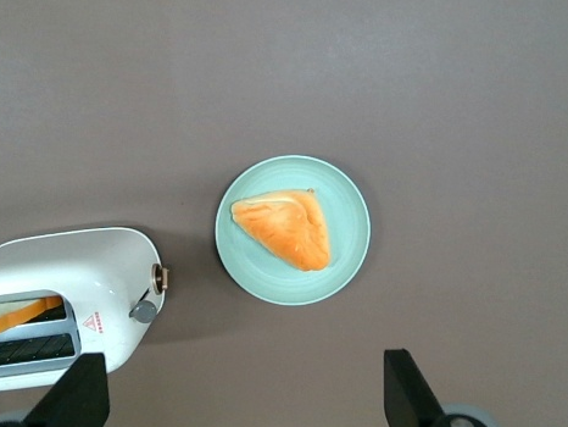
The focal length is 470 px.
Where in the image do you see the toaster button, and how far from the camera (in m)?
(143, 311), 0.497 m

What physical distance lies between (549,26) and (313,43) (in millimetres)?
301

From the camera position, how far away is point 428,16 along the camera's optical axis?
57.8 centimetres

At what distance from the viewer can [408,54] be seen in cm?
58.7

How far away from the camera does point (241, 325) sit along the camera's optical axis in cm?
66.3

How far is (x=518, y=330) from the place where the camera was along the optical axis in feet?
2.209

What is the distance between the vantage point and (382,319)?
0.665 metres

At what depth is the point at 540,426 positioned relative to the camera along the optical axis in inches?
27.84

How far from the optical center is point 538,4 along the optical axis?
1.893 ft

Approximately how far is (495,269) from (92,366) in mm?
626

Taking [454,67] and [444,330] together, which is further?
[444,330]

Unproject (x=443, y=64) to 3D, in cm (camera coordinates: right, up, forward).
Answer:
(20.3, 19.2, 59.1)

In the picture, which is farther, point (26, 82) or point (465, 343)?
point (465, 343)

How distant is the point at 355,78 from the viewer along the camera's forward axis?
59.3 centimetres

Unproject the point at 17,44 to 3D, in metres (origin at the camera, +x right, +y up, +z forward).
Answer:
(-0.337, 0.214, 0.575)

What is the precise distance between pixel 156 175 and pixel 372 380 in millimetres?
418

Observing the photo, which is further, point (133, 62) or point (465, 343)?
point (465, 343)

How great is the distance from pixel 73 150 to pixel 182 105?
0.509 feet
